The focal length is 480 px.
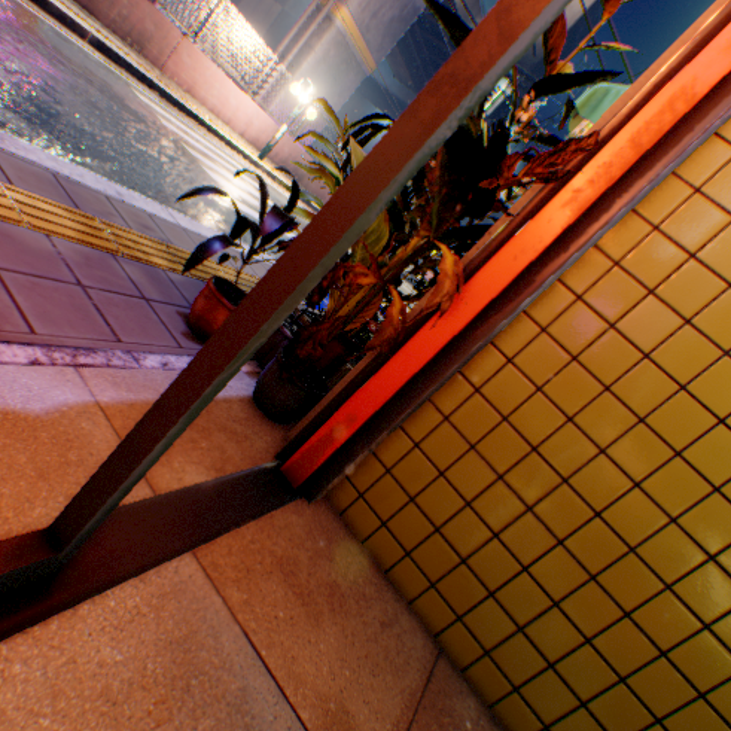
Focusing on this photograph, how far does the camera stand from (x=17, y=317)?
1472mm

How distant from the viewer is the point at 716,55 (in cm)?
153

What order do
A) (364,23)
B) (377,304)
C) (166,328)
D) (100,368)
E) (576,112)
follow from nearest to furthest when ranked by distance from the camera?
1. (100,368)
2. (166,328)
3. (377,304)
4. (576,112)
5. (364,23)

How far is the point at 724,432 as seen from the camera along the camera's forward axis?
1.66 m

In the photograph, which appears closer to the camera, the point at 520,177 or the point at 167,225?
the point at 520,177

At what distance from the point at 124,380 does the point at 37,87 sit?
4.14 meters

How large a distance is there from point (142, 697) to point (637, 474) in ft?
5.37

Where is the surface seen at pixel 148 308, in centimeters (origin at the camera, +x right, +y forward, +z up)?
(-102, 216, 27)

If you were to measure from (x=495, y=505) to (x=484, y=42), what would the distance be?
1.61 metres

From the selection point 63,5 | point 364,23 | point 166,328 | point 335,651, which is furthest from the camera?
point 364,23

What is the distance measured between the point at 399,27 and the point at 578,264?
1958cm

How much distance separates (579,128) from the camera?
490 centimetres

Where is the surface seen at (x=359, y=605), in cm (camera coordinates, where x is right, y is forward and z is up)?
(-3, 174, -87)

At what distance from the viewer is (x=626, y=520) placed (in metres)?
1.75

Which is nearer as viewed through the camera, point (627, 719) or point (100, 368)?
point (100, 368)

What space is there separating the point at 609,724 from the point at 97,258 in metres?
2.78

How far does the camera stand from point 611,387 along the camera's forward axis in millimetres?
1775

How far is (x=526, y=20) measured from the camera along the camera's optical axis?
65 centimetres

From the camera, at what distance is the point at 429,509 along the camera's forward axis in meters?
1.98

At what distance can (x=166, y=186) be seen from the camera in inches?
189

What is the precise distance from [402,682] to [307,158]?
17.5 metres

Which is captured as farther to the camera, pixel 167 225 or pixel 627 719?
pixel 167 225

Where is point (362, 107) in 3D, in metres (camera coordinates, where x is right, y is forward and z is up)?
(-0.33, 33.92, 18.46)
